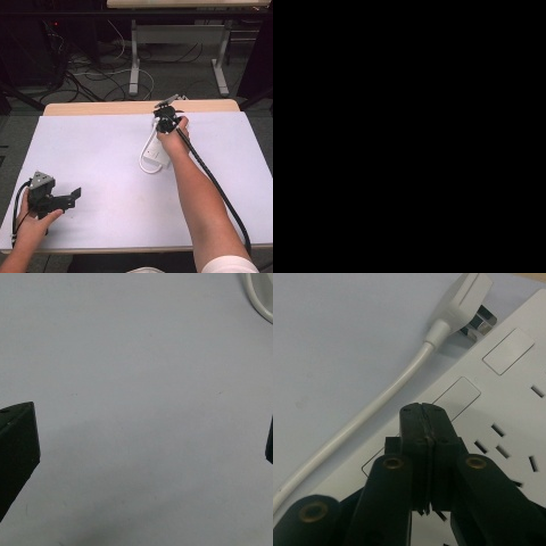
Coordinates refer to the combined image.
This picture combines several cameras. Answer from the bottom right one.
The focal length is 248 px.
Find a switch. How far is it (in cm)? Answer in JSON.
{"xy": [456, 397], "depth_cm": 13.2}
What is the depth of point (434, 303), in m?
0.176
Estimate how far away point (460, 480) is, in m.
0.069
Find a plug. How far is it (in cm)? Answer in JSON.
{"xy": [462, 298], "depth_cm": 13.6}
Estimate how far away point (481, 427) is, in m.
0.128
